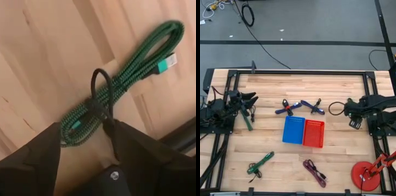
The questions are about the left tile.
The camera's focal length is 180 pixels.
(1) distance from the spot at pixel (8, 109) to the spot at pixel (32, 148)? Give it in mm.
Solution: Best guess: 109 millimeters.
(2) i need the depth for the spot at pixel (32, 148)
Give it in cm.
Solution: The spot at pixel (32, 148) sits about 6.7 centimeters away.
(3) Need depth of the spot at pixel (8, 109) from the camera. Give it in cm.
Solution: Close to 15.8 centimeters.
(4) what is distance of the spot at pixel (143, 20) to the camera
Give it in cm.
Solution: It's 18.4 centimeters away.
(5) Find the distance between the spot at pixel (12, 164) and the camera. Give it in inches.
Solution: About 2.1 inches from the camera.
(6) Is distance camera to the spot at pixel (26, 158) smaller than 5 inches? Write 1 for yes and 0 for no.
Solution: 1
